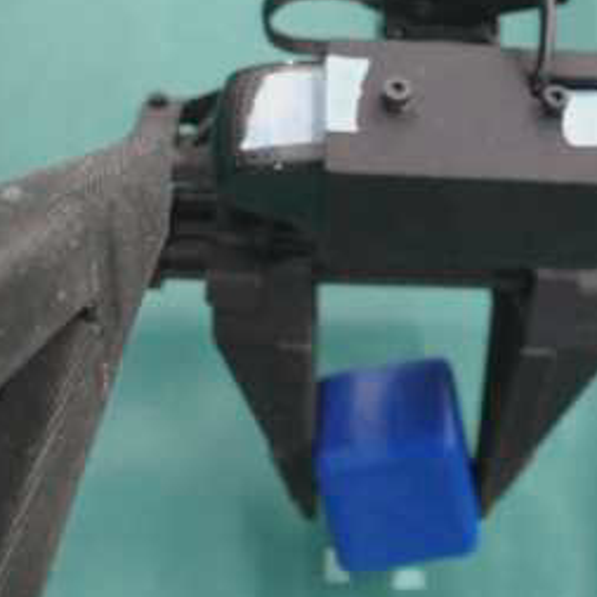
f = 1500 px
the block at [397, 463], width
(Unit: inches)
1.4 inches
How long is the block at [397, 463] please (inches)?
2.0 inches
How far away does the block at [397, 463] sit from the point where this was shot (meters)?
0.350 meters
